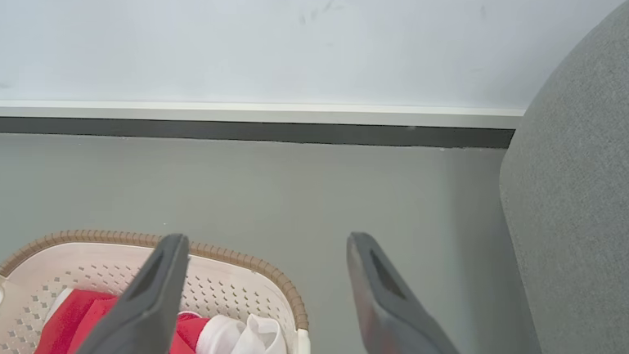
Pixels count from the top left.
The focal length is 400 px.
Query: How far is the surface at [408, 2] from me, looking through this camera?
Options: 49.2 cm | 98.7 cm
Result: 49.2 cm
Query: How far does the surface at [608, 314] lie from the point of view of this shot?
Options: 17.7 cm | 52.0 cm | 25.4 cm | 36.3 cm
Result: 25.4 cm
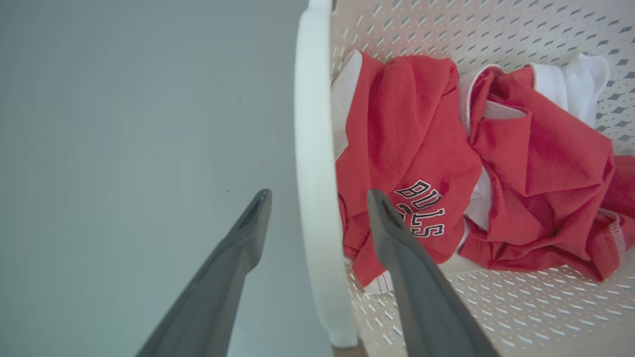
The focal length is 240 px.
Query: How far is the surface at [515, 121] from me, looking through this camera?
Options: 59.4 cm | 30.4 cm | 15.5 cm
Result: 15.5 cm
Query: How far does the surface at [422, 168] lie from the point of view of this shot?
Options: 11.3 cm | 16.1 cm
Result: 16.1 cm
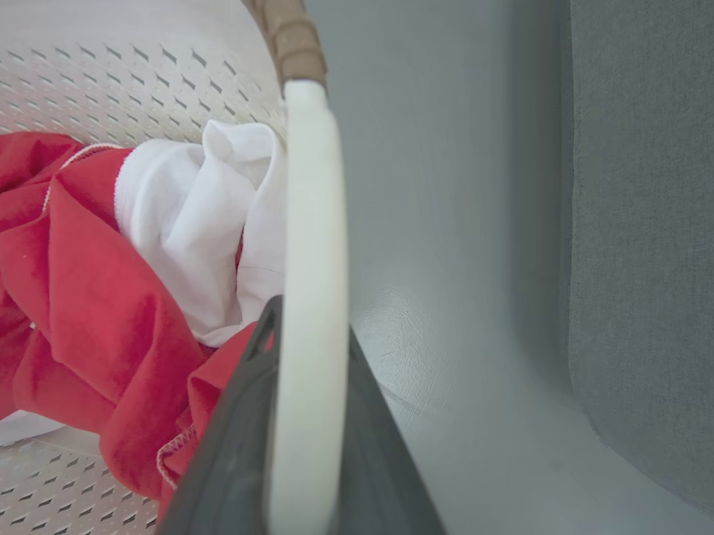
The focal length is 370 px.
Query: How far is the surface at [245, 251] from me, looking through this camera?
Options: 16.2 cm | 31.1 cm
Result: 16.2 cm
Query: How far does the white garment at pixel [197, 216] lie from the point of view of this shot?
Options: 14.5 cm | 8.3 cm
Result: 14.5 cm
